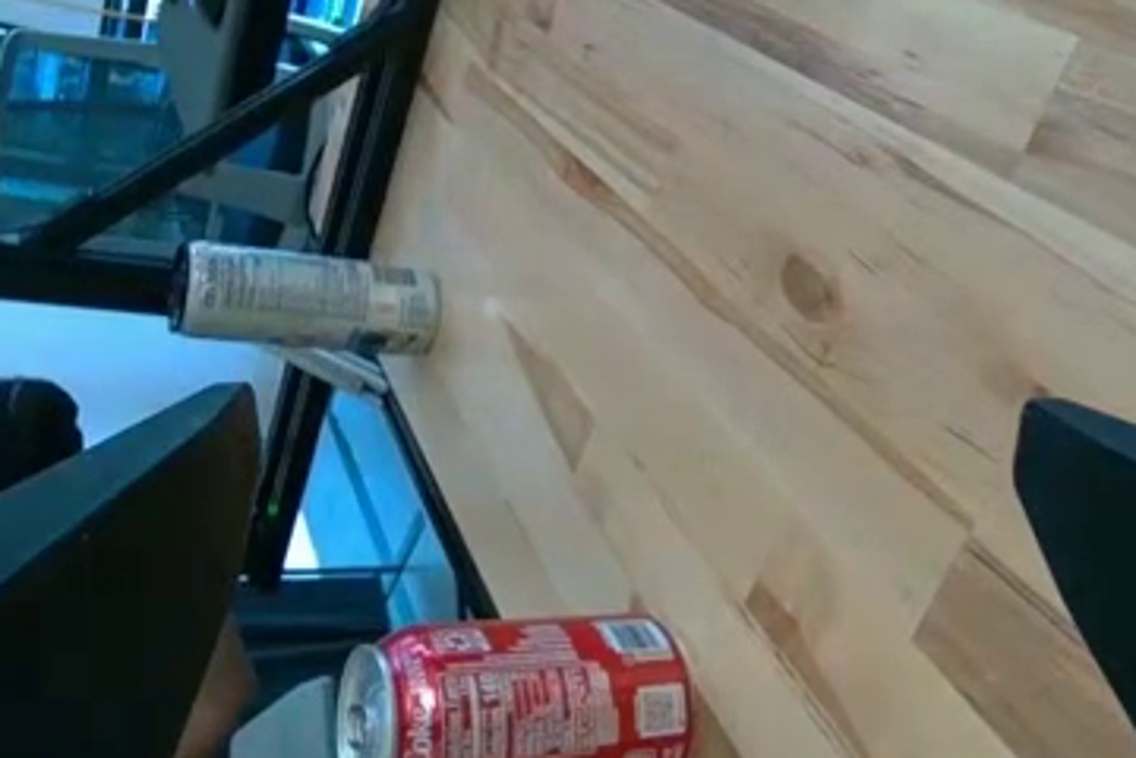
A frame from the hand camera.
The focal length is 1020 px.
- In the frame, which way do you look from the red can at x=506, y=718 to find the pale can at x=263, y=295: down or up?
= up
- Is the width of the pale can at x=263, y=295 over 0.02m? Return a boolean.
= True
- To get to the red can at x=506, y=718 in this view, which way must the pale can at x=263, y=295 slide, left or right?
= right
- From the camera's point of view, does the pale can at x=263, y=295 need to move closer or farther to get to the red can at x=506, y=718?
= closer
